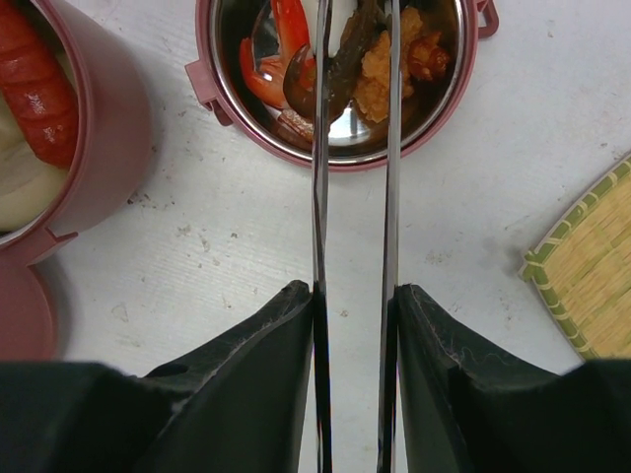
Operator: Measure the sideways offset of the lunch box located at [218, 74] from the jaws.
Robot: Left: 7.1 cm.
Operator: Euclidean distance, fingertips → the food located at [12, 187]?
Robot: 18.6 cm.
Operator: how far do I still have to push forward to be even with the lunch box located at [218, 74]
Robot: 12.3 cm.
